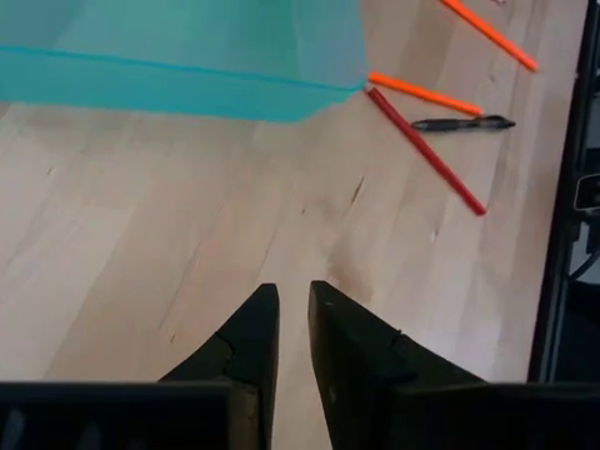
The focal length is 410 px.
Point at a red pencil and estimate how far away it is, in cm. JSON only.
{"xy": [375, 95], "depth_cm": 35.8}
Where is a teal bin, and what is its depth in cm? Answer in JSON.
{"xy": [230, 58], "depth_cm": 31.2}
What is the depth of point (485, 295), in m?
0.371
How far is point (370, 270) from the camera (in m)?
0.327
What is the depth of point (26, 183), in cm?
24.3
